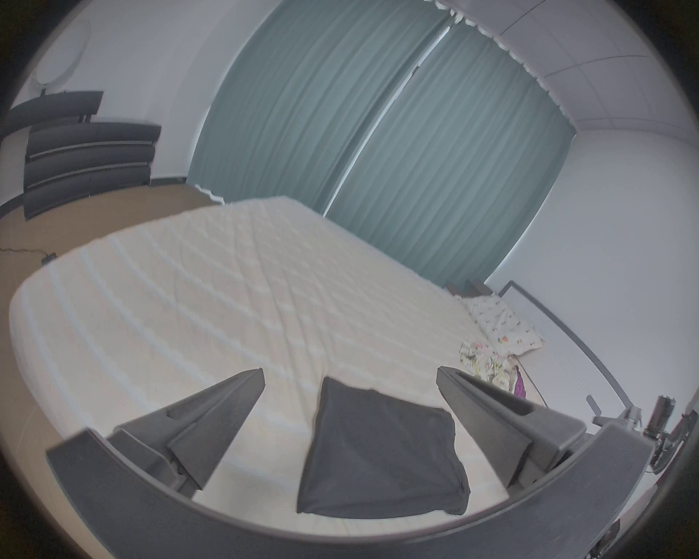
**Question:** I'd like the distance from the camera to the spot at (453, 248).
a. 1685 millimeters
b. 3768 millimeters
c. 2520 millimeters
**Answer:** a.

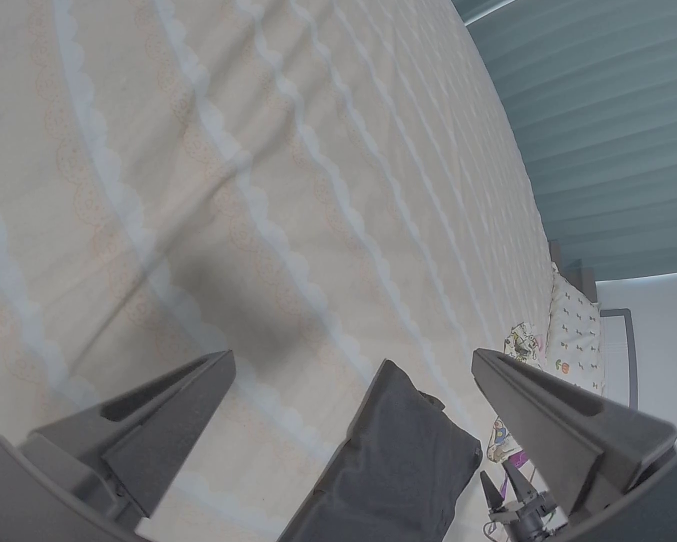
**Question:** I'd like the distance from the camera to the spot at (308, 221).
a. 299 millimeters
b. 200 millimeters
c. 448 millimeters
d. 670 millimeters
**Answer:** b.

